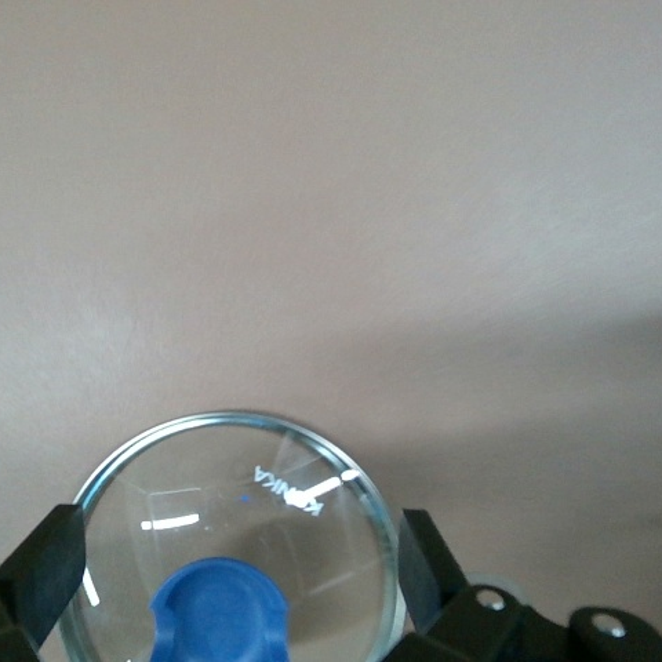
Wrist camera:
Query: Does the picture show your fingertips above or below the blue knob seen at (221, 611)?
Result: above
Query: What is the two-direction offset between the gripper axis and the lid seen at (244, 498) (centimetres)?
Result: left: 0.5 centimetres, then down: 2.7 centimetres
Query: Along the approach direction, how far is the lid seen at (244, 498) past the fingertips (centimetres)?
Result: 10.0 centimetres
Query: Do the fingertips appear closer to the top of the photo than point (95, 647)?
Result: yes
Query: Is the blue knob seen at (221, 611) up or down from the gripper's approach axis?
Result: down
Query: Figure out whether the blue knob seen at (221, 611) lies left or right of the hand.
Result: left
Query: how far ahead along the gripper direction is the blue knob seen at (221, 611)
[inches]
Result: 1.9 inches
